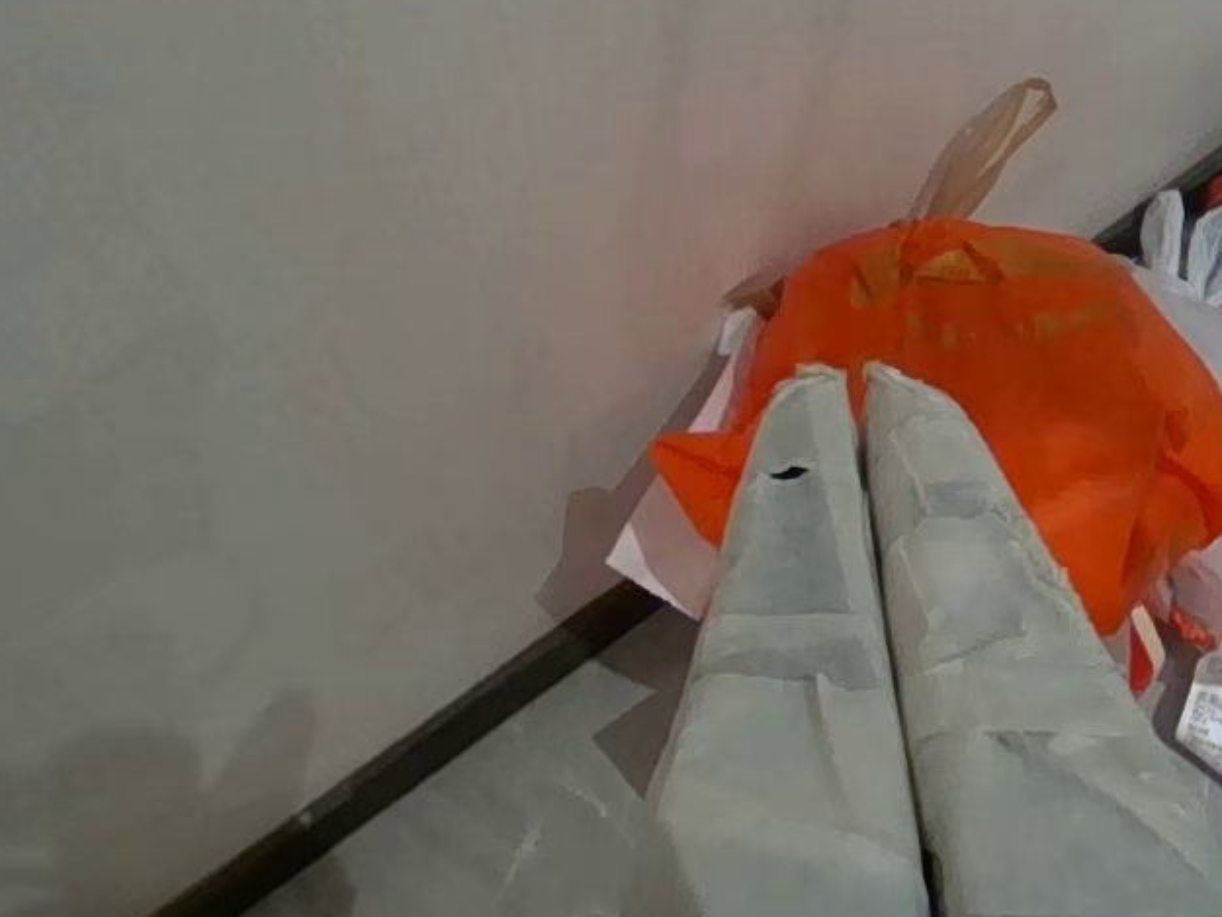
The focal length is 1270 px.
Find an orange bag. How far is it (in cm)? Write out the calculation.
Location: (1005, 313)
Edge pixels: (824, 249), (1127, 607)
Size in pixels = √((1127 - 824)² + (607 - 249)²) = 469 px
True size ≈ 20.0 cm
Depth = focal length × true size / size in pixels = 1270 × 20.0 / 469 = 54.2 cm
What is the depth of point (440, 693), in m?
0.710
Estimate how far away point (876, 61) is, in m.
0.534
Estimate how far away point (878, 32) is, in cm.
51.8
